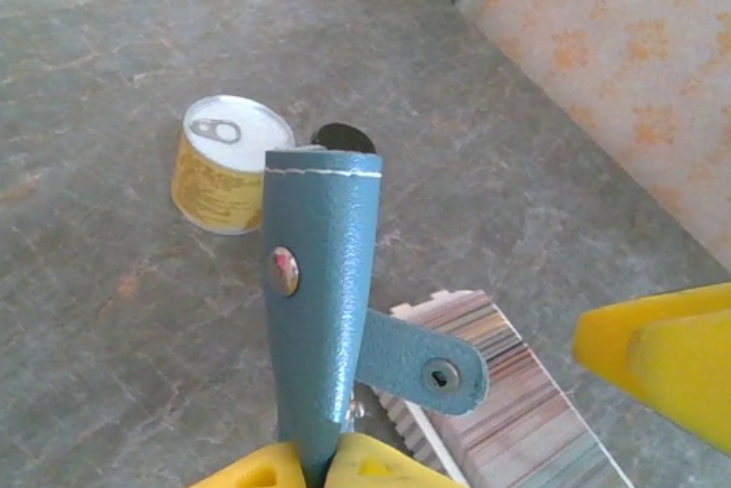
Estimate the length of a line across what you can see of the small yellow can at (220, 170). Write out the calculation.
True size ≈ 9.6 cm
Endpoints: (196, 224), (253, 99)
Size in the image = sqrt((253 - 196)^2 + (224 - 99)^2) = 137 px
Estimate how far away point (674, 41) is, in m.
0.659
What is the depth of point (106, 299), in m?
0.368
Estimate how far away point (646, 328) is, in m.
0.125
